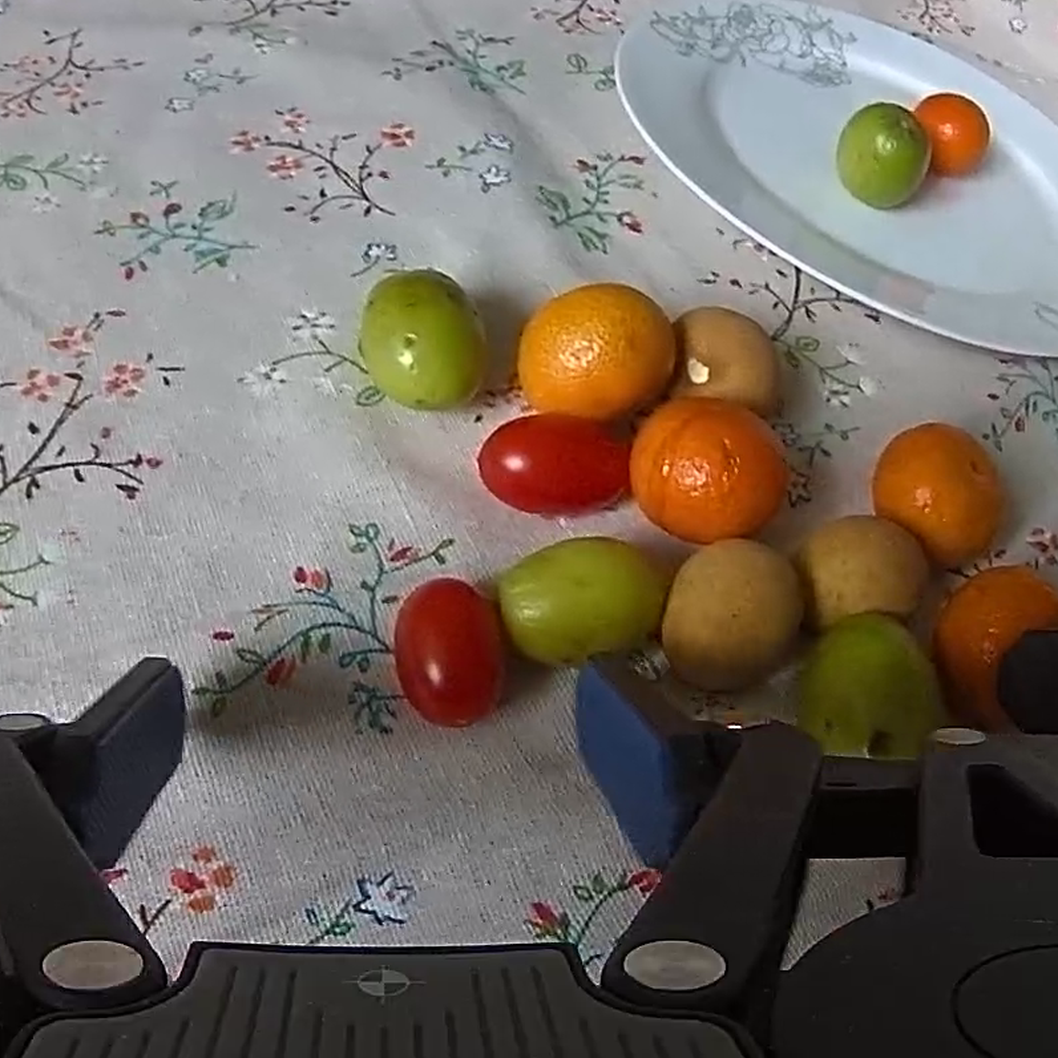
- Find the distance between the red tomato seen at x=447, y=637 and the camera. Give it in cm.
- 16.7 cm
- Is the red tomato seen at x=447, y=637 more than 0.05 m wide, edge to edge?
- no
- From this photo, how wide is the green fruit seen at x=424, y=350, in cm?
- 2.7 cm
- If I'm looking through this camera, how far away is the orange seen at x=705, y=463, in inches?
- 7.2 in
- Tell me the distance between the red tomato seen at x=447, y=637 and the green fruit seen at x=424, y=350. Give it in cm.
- 6.7 cm
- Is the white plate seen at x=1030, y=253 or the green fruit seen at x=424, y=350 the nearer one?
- the green fruit
